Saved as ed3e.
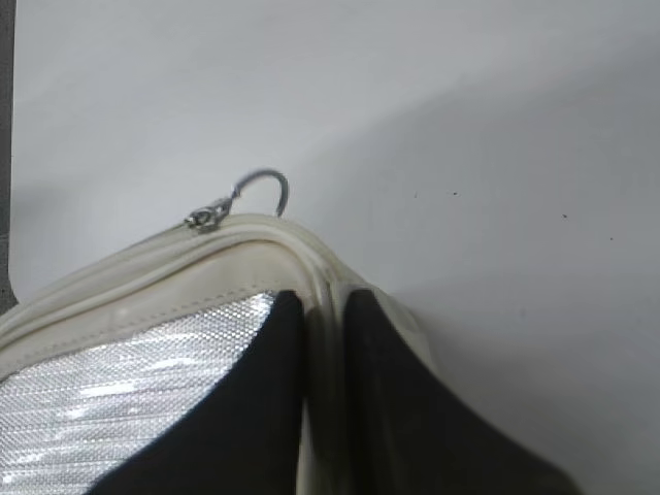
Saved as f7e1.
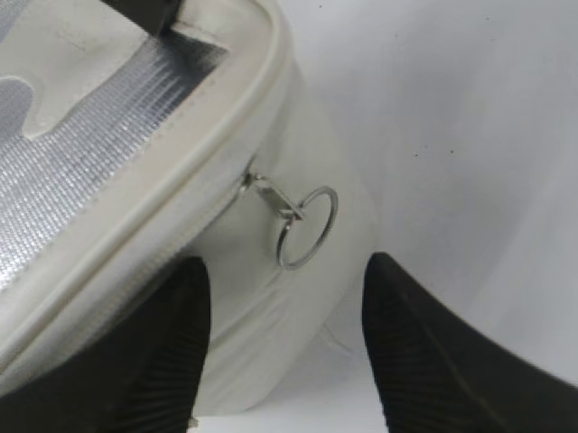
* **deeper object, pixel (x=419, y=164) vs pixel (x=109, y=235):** pixel (x=419, y=164)
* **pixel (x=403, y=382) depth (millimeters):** 89
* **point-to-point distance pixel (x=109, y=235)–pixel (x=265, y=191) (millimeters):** 43
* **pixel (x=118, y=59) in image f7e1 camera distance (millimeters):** 130
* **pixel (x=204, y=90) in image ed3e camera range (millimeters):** 368
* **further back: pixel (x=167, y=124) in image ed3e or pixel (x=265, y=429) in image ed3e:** pixel (x=167, y=124) in image ed3e
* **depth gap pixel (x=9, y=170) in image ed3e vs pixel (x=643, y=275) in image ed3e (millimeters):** 181
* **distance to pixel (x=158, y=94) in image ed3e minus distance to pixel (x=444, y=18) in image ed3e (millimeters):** 68
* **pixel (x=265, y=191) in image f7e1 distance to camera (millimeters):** 122
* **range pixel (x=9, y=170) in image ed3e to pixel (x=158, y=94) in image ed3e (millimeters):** 151
